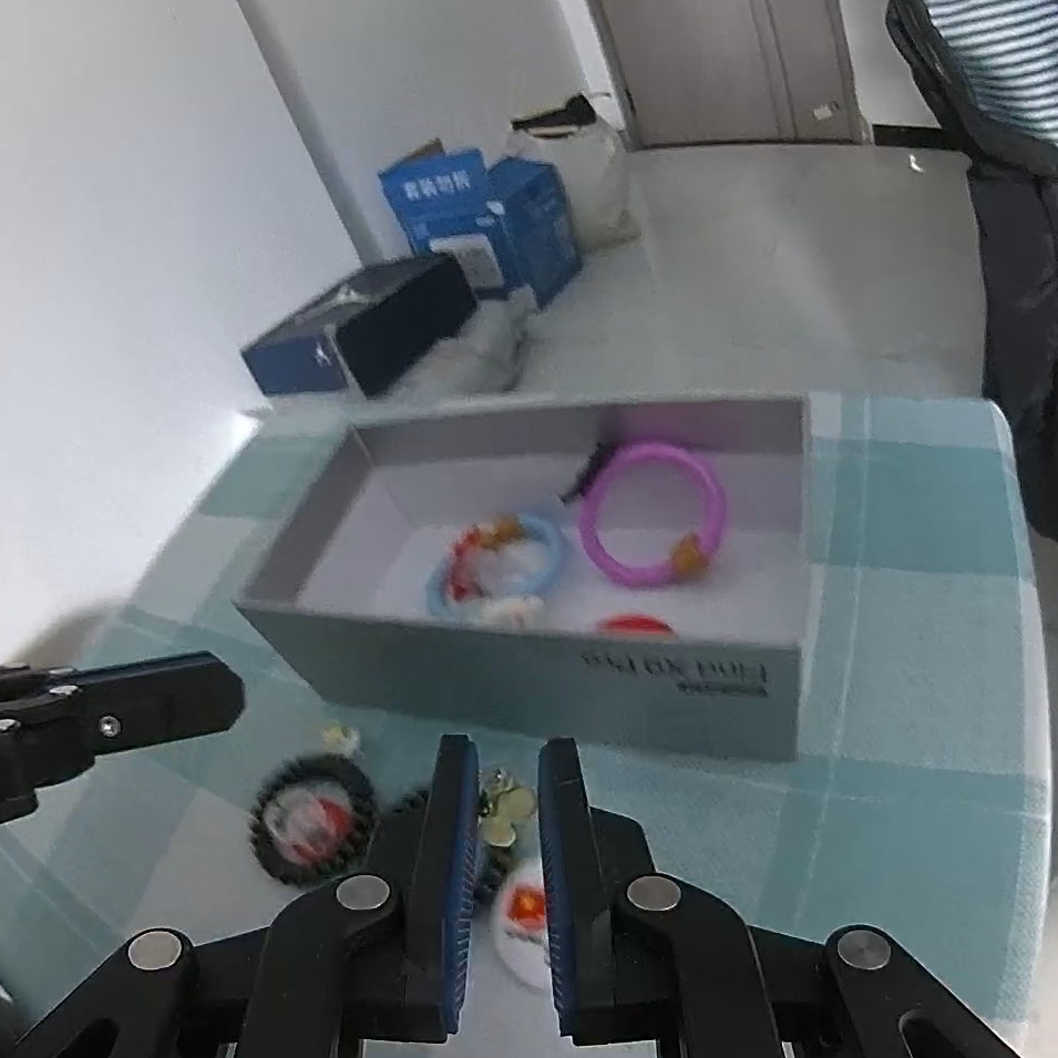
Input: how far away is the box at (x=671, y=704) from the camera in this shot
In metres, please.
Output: 0.177 metres
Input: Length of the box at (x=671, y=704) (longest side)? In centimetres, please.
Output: 19.2 centimetres
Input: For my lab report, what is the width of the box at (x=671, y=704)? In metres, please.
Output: 0.113 metres
